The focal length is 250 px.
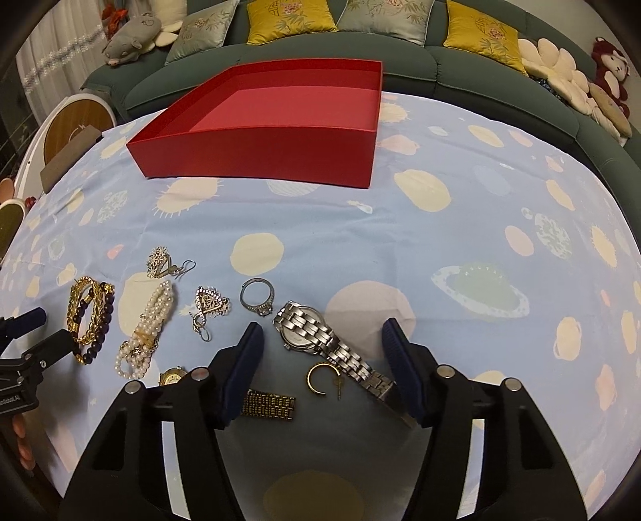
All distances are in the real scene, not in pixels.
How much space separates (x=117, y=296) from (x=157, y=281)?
0.141ft

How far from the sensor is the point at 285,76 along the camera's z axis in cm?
30.0

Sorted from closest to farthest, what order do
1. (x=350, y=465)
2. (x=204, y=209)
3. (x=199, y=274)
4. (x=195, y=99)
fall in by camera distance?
(x=350, y=465)
(x=199, y=274)
(x=204, y=209)
(x=195, y=99)

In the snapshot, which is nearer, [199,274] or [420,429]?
[420,429]

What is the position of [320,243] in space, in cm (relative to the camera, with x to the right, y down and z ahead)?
(0.0, -1.0, 15.2)

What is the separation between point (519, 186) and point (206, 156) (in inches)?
11.59

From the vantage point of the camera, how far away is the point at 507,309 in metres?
0.119

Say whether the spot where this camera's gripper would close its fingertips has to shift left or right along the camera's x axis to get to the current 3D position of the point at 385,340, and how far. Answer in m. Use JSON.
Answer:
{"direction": "right", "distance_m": 0.030}

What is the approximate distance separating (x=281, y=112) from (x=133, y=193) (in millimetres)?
198

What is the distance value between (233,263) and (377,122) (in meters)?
0.135

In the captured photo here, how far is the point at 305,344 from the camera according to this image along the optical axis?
118 millimetres

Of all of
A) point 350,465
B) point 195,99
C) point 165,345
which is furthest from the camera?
point 195,99

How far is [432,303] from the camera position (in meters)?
0.127

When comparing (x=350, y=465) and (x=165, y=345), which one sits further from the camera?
(x=165, y=345)

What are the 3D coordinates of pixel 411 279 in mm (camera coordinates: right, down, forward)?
(52, 11, 135)

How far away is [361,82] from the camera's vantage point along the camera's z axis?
0.288 meters

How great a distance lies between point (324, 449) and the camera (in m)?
0.091

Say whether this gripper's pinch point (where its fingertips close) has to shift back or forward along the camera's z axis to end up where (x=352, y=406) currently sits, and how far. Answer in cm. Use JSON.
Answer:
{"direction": "back", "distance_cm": 2.7}

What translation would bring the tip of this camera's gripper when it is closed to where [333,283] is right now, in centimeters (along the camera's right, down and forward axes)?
(0.6, -2.3, 0.8)

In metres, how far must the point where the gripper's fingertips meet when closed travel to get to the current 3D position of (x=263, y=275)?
0.046

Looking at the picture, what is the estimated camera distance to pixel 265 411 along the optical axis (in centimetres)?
10.0

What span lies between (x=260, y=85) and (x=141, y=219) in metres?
0.288

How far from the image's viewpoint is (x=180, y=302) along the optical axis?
0.442 feet

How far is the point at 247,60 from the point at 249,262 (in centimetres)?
92.3

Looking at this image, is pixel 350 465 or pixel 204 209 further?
pixel 204 209

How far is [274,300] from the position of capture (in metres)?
0.133

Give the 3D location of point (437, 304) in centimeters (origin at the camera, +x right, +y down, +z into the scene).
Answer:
(6.6, 2.5, 12.6)
